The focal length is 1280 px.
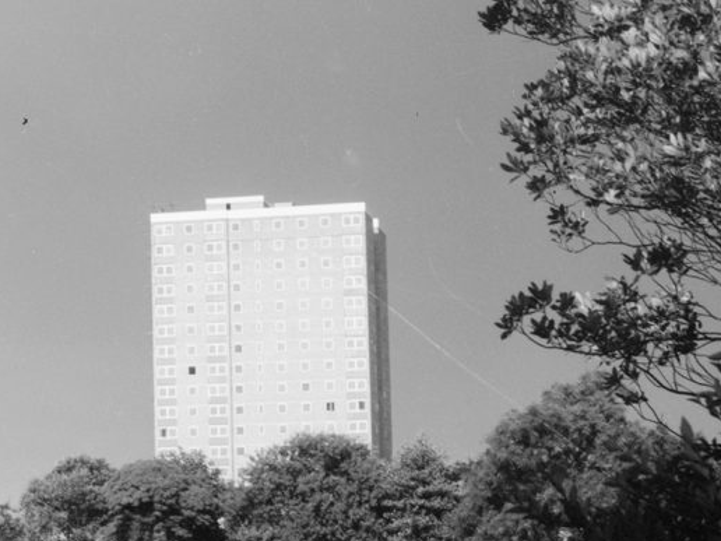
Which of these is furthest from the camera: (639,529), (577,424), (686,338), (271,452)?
(271,452)

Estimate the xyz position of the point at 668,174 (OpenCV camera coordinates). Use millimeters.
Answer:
(2161, -671, 9395)

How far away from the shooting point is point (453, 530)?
69690 mm

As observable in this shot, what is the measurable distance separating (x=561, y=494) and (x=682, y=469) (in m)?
0.53

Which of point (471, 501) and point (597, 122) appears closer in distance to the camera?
point (597, 122)

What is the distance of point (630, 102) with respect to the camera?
375 inches

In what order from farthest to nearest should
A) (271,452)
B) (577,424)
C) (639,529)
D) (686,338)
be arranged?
(271,452)
(577,424)
(686,338)
(639,529)

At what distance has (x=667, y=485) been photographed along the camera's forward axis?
5.10 meters

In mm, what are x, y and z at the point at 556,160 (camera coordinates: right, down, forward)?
(1510, -848, 10233)

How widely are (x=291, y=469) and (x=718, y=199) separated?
2568 inches

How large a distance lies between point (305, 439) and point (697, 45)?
6642 centimetres

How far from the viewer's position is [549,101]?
10354 millimetres

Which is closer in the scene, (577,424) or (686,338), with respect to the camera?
(686,338)

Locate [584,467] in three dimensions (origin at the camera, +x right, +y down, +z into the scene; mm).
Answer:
(9405, 8338, 54768)

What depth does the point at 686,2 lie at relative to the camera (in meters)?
8.96

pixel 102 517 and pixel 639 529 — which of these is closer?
pixel 639 529

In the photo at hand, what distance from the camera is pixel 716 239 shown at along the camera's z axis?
957 cm

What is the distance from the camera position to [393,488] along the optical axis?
72.8 m

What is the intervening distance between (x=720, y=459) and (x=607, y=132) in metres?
5.00

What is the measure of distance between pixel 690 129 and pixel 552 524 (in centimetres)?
497

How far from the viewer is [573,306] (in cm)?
976

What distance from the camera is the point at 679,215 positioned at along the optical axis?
376 inches

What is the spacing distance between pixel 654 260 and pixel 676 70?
1602 millimetres
